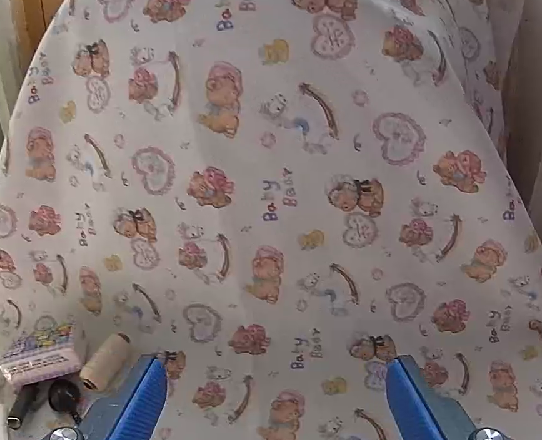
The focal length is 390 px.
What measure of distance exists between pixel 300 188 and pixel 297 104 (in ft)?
0.189

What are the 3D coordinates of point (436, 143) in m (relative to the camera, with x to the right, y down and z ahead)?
(0.103, -0.050, 0.222)

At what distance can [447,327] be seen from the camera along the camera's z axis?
0.288m

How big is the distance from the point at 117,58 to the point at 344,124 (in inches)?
6.40

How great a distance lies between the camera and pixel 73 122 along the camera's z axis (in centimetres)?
26.9

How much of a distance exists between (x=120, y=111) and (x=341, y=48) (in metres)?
0.156

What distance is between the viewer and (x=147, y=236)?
29.3cm

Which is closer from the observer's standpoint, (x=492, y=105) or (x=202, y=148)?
(x=202, y=148)

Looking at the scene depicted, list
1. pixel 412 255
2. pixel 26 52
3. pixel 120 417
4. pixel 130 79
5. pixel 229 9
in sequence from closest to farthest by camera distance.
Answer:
pixel 120 417 → pixel 229 9 → pixel 130 79 → pixel 412 255 → pixel 26 52

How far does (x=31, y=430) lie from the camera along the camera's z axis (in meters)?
0.226

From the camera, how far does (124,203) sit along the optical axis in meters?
0.283

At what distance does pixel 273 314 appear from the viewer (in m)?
0.302

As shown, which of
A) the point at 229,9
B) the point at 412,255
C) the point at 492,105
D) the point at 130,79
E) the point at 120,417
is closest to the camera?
the point at 120,417

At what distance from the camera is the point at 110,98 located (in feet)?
0.828

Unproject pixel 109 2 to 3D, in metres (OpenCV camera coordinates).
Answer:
(-0.115, -0.159, 0.227)

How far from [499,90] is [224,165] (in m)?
0.296

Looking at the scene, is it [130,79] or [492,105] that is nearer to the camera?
[130,79]

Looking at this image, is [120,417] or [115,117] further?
[115,117]

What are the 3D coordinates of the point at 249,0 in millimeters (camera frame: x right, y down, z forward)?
(-13, -135, 207)

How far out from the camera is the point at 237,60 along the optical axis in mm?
224

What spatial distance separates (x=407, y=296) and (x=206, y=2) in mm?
259

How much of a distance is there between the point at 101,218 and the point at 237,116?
14.3 centimetres

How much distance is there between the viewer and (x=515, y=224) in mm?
225
